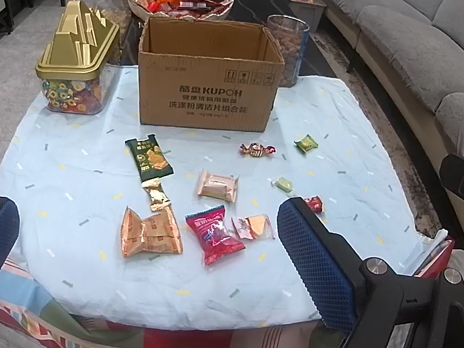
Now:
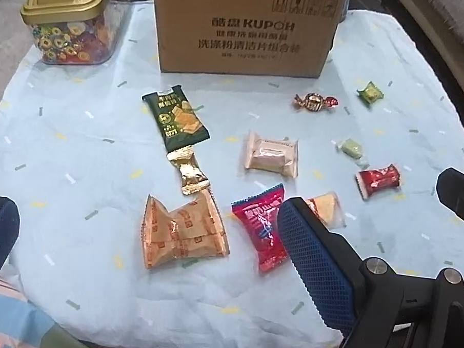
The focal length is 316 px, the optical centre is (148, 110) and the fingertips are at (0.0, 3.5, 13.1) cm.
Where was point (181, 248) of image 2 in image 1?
[148, 243]
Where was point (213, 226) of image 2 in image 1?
[171, 231]
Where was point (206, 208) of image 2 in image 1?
[167, 219]
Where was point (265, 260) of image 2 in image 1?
[208, 256]
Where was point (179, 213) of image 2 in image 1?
[147, 220]
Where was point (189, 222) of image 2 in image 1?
[154, 225]
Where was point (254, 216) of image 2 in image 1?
[201, 225]
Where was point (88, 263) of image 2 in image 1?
[80, 255]
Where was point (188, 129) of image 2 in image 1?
[157, 166]
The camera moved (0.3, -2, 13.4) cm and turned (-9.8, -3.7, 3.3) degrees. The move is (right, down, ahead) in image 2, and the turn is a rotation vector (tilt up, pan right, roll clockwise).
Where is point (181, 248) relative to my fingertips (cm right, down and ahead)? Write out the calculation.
Match in image 1: (148, 243)
Lens distortion: noticeable, but triangulation still works here
With the camera's turn undone = (148, 243) rotated by (9.8, 3.7, -3.3) degrees = (174, 183)
Disparity in y = 183 - 248 = -65 px
Pixels from centre = 183 - 110 = 73 px
Depth = (focal length * move down - pixels from centre * move ahead) / disparity = (316 * (-2) - 73 * 13.4) / (-65) = (-632 - 978.2) / (-65) = -1610.2 / (-65) = 24.8 cm
Right of the camera: about 2.8 cm
Down from the camera: about 11.7 cm
From the fingertips = (right, down, depth) - fingertips = (2.8, 11.7, 24.8) - (0.0, 3.5, 13.1) = (2.8, 8.2, 11.7) cm
Between the fingers? no
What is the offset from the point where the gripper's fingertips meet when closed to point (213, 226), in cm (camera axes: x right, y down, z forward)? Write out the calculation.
Match in image 1: (171, 231)
Lens distortion: small
With the camera's turn undone = (171, 231) rotated by (9.8, 3.7, -3.3) degrees = (195, 171)
Disparity in y = 171 - 226 = -55 px
Pixels from centre = 171 - 110 = 61 px
Depth = (focal length * move down - pixels from centre * move ahead) / disparity = (316 * (-2) - 61 * 13.4) / (-55) = (-632 - 817.4) / (-55) = -1449.4 / (-55) = 26.4 cm
Right of the camera: about 5.8 cm
Down from the camera: about 10.3 cm
From the fingertips = (right, down, depth) - fingertips = (5.8, 10.3, 26.4) - (0.0, 3.5, 13.1) = (5.8, 6.8, 13.3) cm
Between the fingers? no
